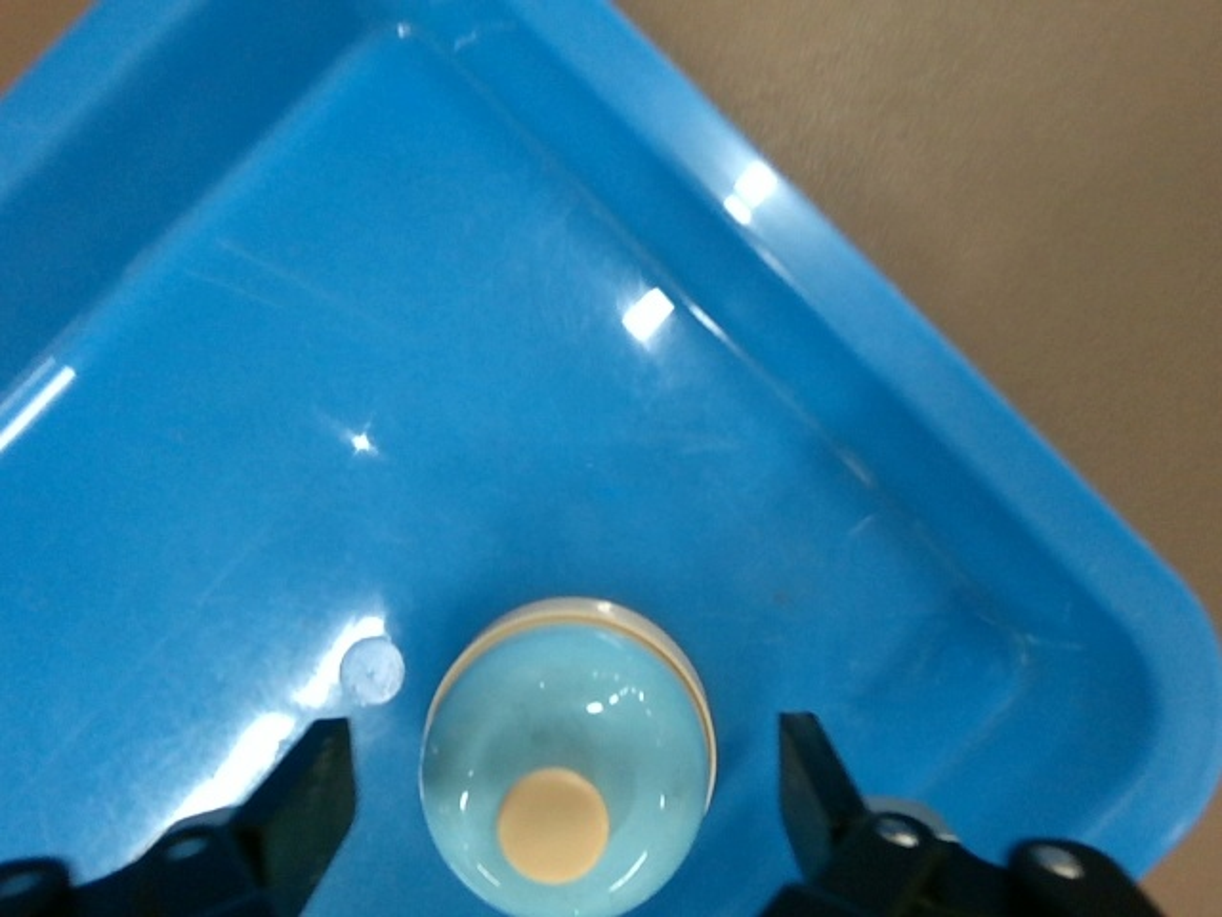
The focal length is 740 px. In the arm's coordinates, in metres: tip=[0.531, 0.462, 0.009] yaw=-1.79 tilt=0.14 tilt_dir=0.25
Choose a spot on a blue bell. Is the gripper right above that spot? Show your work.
Blue bell: pixel (568, 763)
Where the gripper would land: (566, 730)
Error right in the image ≈ 0.003 m
Error up in the image ≈ 0.004 m
Image right, in the arm's axes = (cos(yaw), sin(yaw)) = (cos(-1.79), sin(-1.79)) = (-0.217, -0.976)
Image up, in the arm's axes = (-sin(yaw), cos(yaw)) = (0.976, -0.217)
Move = error right × image right + error up × image up = 0.003 × (-0.217, -0.976) + 0.004 × (0.976, -0.217) = (0.003, -0.004) m
Target = tip + move = (0.531, 0.462) + (0.003, -0.004) = (0.534, 0.458) m
Distance to move = √(0.003² + (-0.004)²) = 0.005 m
Lined up (within 0.02 m)? 0.005 < 0.02, so yes
